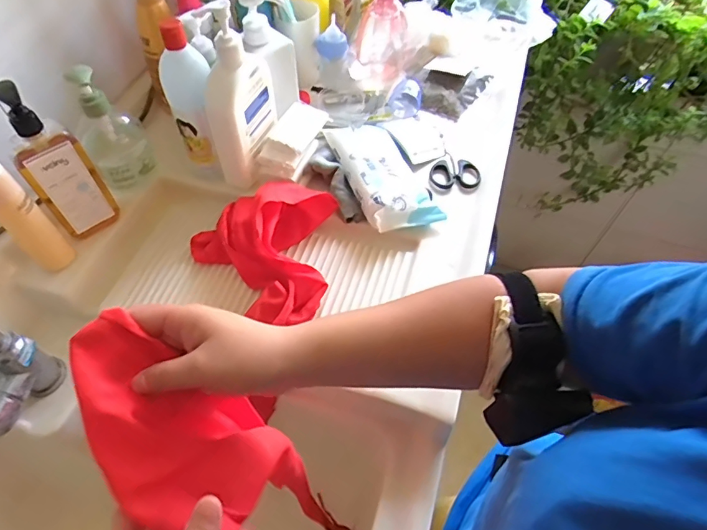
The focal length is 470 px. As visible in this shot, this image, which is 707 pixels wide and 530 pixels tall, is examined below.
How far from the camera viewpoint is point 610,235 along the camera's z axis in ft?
4.795

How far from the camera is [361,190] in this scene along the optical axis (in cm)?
60.7

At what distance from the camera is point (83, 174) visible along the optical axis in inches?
21.07

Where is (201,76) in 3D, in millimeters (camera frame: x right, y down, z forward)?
(-184, -228, 553)

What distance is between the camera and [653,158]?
113.3 centimetres

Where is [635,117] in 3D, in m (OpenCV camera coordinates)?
(0.565, -0.297, 0.972)

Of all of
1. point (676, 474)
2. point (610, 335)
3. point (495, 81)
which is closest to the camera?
point (676, 474)

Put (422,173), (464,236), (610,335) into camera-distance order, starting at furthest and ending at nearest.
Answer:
(422,173), (464,236), (610,335)

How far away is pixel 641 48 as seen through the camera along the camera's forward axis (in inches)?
38.51

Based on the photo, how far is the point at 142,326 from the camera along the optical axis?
11.71 inches

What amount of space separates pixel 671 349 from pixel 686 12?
981mm

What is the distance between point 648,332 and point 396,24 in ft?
2.066

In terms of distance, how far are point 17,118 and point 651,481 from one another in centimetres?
59.8

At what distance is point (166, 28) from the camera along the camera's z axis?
51.0 cm

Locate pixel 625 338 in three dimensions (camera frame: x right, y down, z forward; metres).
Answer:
(0.157, 0.042, 0.280)

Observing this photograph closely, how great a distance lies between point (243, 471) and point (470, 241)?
39.2cm

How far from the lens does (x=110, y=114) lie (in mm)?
584

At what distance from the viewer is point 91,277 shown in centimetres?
57.3

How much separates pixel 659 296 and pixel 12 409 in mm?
594

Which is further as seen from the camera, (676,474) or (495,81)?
(495,81)

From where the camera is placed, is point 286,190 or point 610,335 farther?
point 286,190

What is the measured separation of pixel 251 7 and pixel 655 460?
62.0 cm

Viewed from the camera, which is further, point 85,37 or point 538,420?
point 85,37
